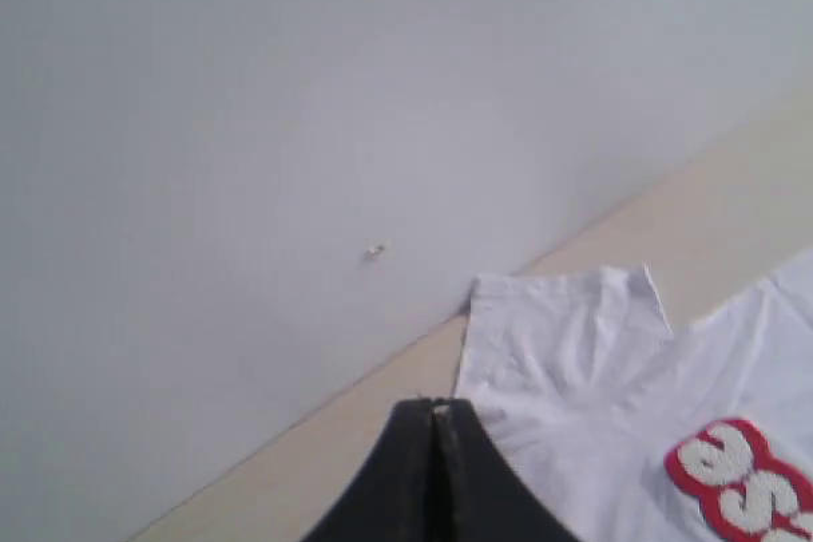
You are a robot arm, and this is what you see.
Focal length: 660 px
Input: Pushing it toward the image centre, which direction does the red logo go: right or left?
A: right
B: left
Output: B: left
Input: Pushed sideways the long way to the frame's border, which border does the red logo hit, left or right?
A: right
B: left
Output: B: left
